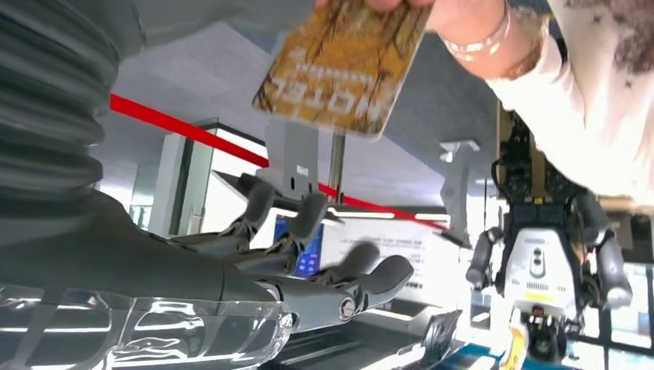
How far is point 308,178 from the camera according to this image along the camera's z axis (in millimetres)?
1289

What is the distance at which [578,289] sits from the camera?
1346mm

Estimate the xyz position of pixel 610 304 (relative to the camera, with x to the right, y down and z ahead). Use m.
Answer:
(1.136, 0.458, 1.312)

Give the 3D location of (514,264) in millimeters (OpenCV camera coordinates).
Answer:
(848, 340, 1486)

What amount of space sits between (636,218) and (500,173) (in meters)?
0.885

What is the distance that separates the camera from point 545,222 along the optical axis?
149.3 cm

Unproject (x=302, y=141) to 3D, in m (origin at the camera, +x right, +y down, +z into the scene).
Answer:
(-0.090, -0.187, 1.299)

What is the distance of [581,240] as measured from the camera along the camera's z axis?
1478 millimetres

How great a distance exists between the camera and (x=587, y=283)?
137.1 centimetres

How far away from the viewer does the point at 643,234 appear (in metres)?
1.808

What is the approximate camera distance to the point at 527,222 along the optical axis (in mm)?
1538

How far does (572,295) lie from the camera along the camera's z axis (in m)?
1.341

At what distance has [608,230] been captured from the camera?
1.491 metres
